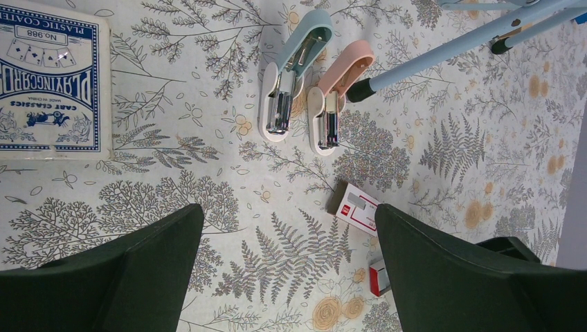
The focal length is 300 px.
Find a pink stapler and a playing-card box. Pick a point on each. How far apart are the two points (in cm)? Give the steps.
Pink stapler: pixel (327, 98), depth ≈ 27.6 cm
Playing-card box: pixel (55, 113), depth ≈ 17.7 cm
Gap in the image plane ≈ 17.7 cm
Depth gap = 27.6 − 17.7 = 9.9 cm
Total distance = √(gap in the image plane² + depth gap²) = √(17.7² + 9.9²) = 20.3 cm
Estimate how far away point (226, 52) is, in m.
0.244
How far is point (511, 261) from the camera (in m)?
0.078
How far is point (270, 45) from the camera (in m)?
0.262
